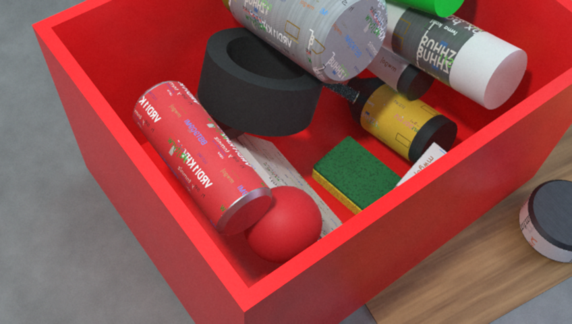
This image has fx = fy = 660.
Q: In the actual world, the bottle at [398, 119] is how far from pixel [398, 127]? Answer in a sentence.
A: The straight-line distance between the bottle at [398, 119] and pixel [398, 127] is 0.9 centimetres.
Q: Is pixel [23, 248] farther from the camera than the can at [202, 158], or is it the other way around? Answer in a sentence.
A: Checking pixel [23, 248] against the can at [202, 158], the farther from the camera turns out to be pixel [23, 248].
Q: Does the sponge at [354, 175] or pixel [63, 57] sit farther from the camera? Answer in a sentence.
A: From the camera's viewpoint, the farther of the sponge at [354, 175] and pixel [63, 57] is the sponge at [354, 175].
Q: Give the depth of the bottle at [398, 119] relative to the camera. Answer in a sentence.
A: The camera is separated from the bottle at [398, 119] by 69.5 centimetres.
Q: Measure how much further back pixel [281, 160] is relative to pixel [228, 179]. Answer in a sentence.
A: Subtracting the depth of pixel [228, 179] from that of pixel [281, 160] gives 19.0 centimetres.
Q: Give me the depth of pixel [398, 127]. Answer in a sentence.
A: The depth of pixel [398, 127] is 69.4 centimetres.
